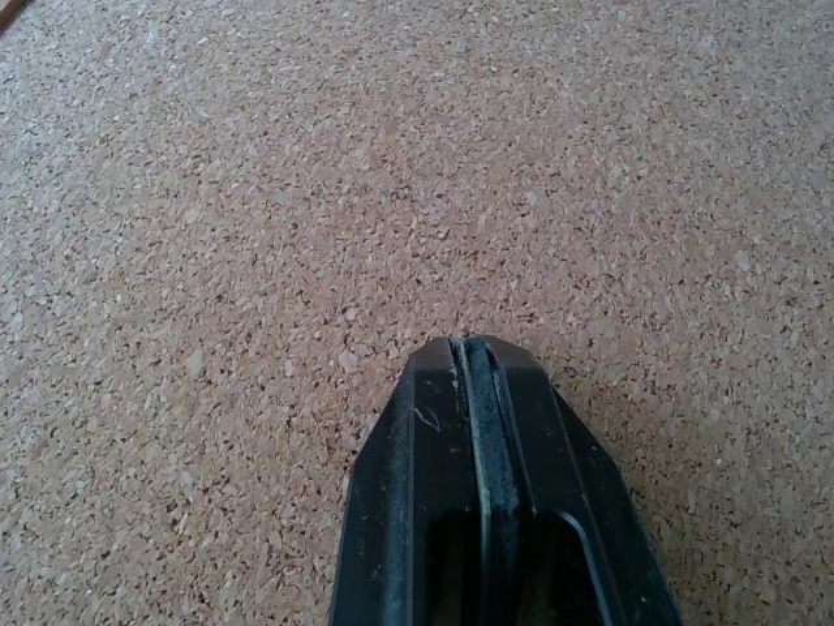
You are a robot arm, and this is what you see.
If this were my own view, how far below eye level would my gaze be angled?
66 deg.
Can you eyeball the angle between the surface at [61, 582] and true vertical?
90 deg.
